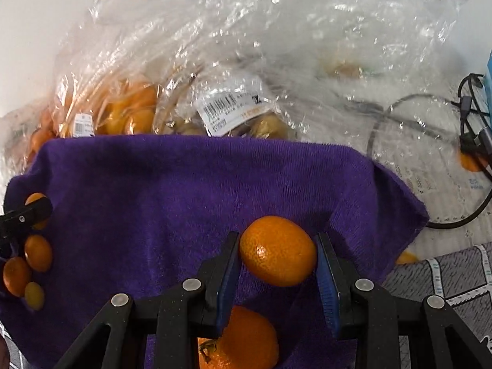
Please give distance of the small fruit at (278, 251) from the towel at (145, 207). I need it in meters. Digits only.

0.117

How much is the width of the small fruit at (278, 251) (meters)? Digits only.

0.035

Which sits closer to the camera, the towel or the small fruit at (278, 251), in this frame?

small fruit

